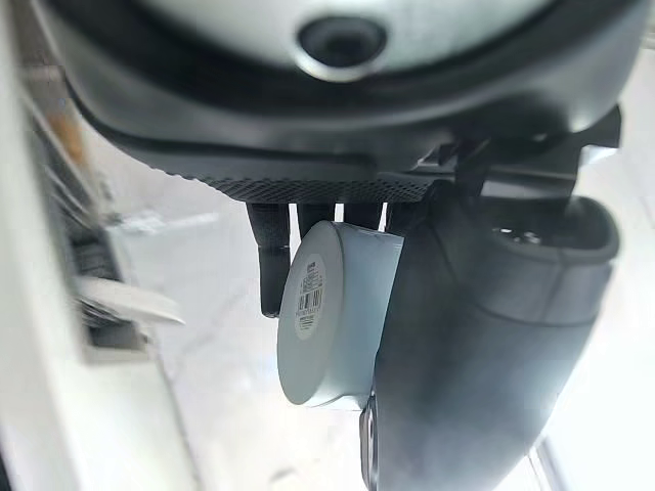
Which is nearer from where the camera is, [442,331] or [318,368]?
[442,331]

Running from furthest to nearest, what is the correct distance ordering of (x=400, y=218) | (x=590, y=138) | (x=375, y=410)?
(x=400, y=218)
(x=375, y=410)
(x=590, y=138)

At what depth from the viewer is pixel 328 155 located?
0.203 ft

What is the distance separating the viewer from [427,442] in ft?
0.231

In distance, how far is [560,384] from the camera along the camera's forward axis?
0.201 ft

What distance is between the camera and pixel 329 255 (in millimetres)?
103

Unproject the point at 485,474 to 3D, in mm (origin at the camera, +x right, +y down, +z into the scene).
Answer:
(33, 49, 70)

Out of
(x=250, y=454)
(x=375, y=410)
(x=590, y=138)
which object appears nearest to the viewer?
(x=590, y=138)

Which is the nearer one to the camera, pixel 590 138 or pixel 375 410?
pixel 590 138

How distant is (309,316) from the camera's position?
0.107 metres

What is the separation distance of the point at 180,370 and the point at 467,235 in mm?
790

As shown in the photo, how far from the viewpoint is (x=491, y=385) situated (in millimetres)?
62

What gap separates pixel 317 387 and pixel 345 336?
0.018 meters

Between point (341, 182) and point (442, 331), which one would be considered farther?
point (341, 182)

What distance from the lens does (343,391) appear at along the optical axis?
9.2 cm

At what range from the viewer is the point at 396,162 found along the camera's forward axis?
0.063m

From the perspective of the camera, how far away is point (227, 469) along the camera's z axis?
69.3cm

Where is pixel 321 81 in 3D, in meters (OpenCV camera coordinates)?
(-0.003, -0.029, 0.051)

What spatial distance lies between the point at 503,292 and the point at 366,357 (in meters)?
0.049

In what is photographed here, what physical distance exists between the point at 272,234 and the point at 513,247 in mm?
118

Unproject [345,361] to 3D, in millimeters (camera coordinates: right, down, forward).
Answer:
(1, 30, 90)

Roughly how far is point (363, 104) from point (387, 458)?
8.0 centimetres

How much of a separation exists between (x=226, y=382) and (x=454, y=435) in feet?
2.530
